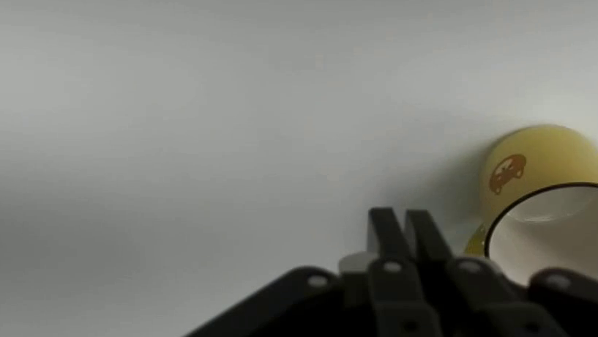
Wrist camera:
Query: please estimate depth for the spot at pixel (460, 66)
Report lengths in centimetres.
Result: 35.9
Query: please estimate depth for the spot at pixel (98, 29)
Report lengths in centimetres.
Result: 38.7
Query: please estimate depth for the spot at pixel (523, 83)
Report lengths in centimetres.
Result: 35.8
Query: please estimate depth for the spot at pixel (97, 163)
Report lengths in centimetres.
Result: 45.4
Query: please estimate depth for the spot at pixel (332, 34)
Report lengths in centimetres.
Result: 36.1
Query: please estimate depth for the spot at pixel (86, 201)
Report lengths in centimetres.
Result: 48.1
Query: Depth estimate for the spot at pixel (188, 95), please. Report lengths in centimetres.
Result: 40.5
